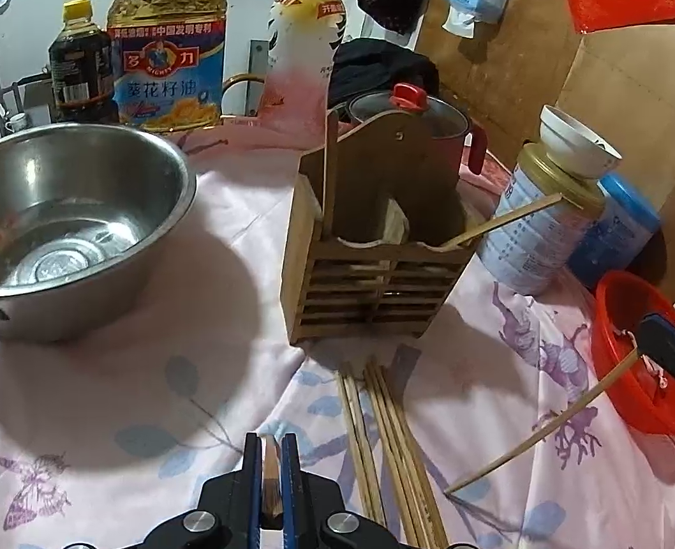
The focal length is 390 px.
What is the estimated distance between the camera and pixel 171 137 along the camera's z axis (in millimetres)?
502

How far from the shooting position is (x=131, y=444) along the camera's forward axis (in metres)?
0.24

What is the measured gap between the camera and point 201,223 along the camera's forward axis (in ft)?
1.44

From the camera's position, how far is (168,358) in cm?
30.5

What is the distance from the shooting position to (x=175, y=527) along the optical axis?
0.06 meters

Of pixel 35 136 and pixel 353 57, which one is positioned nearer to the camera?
pixel 35 136

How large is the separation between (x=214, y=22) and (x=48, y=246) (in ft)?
1.15

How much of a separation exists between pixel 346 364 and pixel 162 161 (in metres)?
0.27

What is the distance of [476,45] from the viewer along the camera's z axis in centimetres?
90.5

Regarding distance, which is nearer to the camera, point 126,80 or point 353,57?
point 126,80

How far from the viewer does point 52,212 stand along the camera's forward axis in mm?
364

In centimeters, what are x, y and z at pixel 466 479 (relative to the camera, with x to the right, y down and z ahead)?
(11.8, 16.9, 29.3)

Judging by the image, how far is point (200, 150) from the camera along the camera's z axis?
523mm

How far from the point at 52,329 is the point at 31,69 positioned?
2587 millimetres

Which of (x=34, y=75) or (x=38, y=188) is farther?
(x=34, y=75)

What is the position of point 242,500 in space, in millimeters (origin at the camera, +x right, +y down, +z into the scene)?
(-21, 51, 76)

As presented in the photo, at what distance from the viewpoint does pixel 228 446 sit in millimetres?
265

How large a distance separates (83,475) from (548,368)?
0.49 metres

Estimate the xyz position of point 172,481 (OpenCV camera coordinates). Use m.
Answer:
(-0.116, 0.146, 0.234)

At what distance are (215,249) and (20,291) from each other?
237 mm

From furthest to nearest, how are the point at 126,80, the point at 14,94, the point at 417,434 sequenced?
the point at 14,94, the point at 126,80, the point at 417,434

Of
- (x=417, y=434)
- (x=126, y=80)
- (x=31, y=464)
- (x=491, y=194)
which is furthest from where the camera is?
(x=491, y=194)

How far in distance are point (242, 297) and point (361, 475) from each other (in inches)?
7.87
